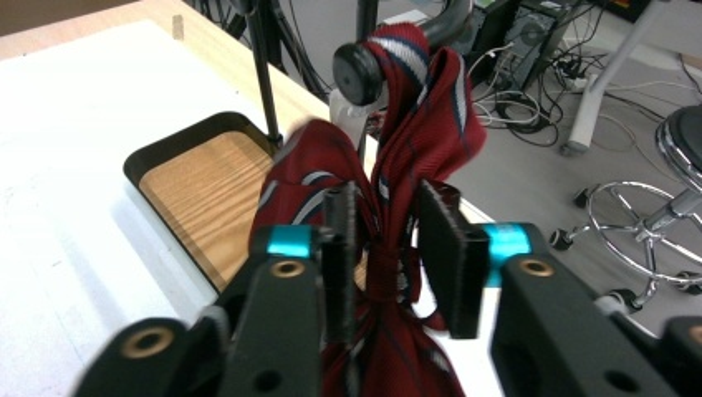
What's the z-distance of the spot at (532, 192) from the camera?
1.204 metres
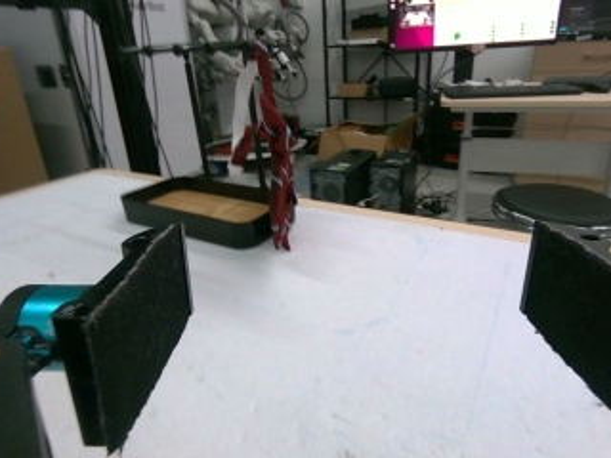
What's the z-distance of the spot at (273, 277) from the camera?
0.355 metres
